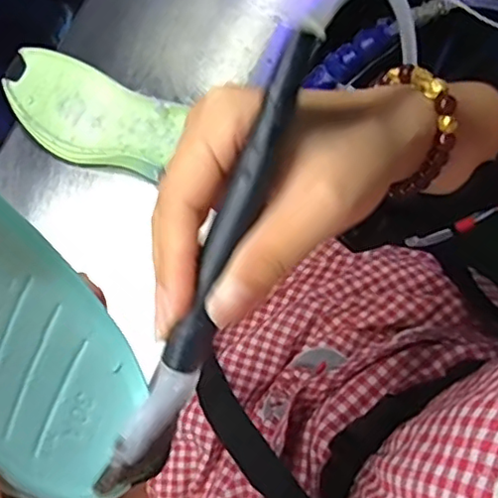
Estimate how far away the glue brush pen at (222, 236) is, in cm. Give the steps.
Edges: (315, 30), (119, 487)
True span across the view ≈ 16.8 cm
Span in the image = √((315 − 119)² + (487 − 30)²) = 497 px
Focal length ≈ 610 px
Distance from the camera = focal length × true span ÷ span in the image = 610 × 16.8 ÷ 497 = 20.6 cm
